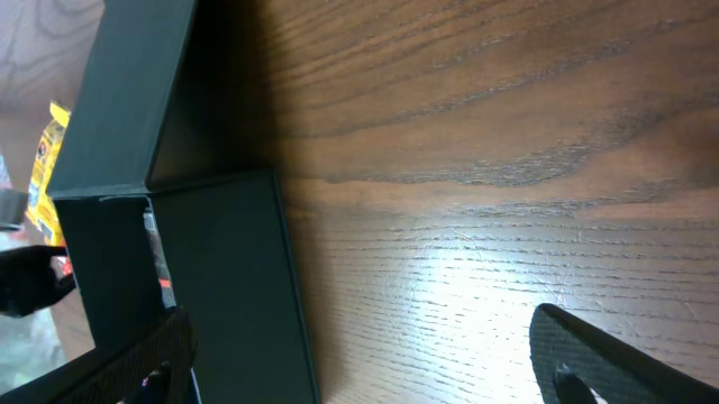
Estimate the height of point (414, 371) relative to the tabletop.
Measured up from the tabletop, point (414, 371) is at 0.0 inches.
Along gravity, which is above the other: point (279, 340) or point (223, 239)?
The one that's higher is point (223, 239).
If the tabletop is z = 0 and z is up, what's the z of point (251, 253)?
Point (251, 253) is 1.2 inches above the tabletop.
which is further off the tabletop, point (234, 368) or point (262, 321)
The one that's higher is point (234, 368).
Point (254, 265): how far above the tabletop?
Measured up from the tabletop, point (254, 265) is at 1.2 inches.
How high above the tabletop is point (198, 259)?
Point (198, 259) is 2.5 inches above the tabletop.
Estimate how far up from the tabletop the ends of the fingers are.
The fingertips are 3.5 inches off the tabletop.
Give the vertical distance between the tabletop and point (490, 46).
Measured up from the tabletop, point (490, 46) is at 0.0 inches.
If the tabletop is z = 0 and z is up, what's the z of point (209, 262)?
Point (209, 262) is 2.2 inches above the tabletop.
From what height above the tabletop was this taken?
The lens's height over the tabletop is 6.1 inches.
